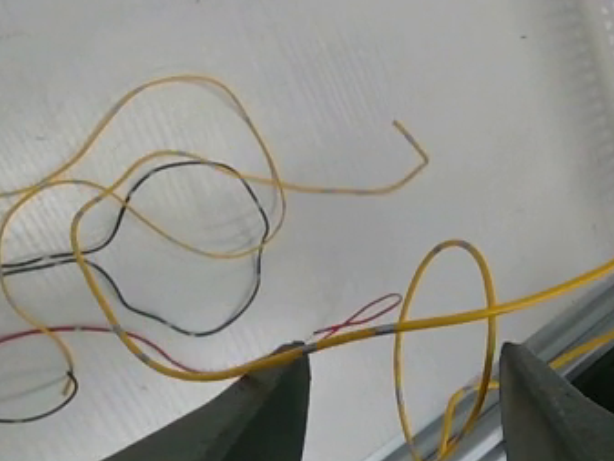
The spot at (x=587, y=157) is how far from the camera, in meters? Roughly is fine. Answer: It's about 0.49 m away.
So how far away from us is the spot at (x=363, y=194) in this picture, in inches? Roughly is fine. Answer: Roughly 16 in from the viewpoint.
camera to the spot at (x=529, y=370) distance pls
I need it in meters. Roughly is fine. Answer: The depth is 0.12 m.
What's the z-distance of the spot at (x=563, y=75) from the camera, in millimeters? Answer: Somewhere near 474 mm.
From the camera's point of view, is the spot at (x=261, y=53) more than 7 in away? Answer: Yes
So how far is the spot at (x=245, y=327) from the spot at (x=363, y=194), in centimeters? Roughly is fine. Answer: About 10 cm apart.
